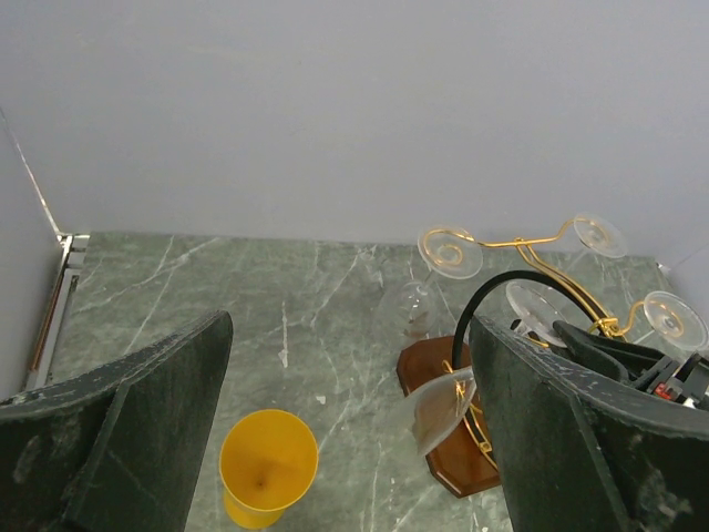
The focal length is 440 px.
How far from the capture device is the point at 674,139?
648 mm

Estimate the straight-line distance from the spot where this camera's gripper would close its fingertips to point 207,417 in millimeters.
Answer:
55

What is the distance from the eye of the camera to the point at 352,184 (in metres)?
0.641

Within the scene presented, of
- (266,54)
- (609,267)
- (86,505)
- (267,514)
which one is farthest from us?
(609,267)

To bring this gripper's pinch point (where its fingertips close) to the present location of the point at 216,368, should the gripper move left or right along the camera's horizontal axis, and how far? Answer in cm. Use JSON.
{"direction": "left", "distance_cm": 4.4}

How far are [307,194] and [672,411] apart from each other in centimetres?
60.2

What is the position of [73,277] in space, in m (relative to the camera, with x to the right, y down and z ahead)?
(-0.389, 0.012, 0.598)

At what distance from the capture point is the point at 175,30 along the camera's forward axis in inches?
16.96

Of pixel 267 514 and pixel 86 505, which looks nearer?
pixel 86 505

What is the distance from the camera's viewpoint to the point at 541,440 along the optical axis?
0.091 metres

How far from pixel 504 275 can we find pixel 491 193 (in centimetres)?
23.5

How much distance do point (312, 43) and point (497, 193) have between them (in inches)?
15.26

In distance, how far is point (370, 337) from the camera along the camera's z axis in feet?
2.145

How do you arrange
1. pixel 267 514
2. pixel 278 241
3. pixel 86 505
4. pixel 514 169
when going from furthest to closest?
pixel 278 241 → pixel 514 169 → pixel 267 514 → pixel 86 505

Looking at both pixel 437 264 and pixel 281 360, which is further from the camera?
pixel 281 360

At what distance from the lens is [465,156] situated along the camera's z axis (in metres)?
0.626

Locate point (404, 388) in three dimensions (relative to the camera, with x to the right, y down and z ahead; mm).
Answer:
(73, 169, 612)

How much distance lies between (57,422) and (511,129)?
0.629 meters

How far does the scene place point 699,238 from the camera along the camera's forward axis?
0.886 meters

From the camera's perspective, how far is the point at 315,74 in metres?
0.491

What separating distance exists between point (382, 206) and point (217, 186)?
251 mm

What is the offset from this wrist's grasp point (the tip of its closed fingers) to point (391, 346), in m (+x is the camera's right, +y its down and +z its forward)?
(0.056, 0.098, 0.505)

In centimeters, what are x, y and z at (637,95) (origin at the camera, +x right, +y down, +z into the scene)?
(37.9, -23.0, 57.1)

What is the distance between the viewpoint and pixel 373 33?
459mm

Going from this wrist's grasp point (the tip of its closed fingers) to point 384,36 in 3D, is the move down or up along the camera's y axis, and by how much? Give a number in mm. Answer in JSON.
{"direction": "up", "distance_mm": 269}

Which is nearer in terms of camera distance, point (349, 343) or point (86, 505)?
point (86, 505)

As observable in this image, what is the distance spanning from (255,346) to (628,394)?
55.5 cm
